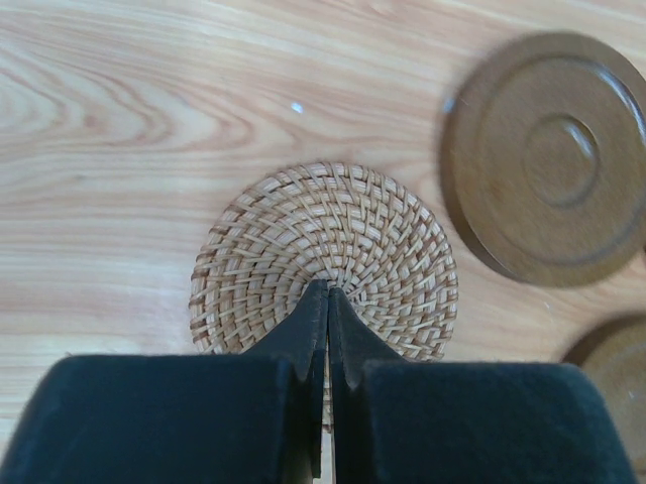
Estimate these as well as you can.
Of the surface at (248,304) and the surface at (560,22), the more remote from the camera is the surface at (560,22).
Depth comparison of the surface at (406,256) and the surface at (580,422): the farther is the surface at (406,256).
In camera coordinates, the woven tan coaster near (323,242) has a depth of 15.4 cm.
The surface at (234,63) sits 14.6 cm from the camera.
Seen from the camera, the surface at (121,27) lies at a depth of 13.6 cm.
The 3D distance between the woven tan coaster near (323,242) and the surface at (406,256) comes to 3.6 cm.
